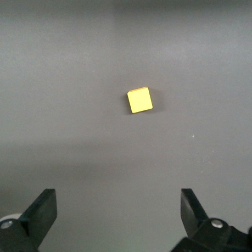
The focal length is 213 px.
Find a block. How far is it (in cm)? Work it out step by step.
Pixel: (139, 100)
Edge pixels: (137, 89), (142, 111)
Size in the image = √((142 - 137)² + (111 - 89)²) = 23 px
Real size ≈ 5.4 cm
Depth = focal length · real size / size in the image = 213 · 5.4 / 23 = 50.0 cm
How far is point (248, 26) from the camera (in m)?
0.502
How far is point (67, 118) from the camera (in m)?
0.569
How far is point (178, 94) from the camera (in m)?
0.541
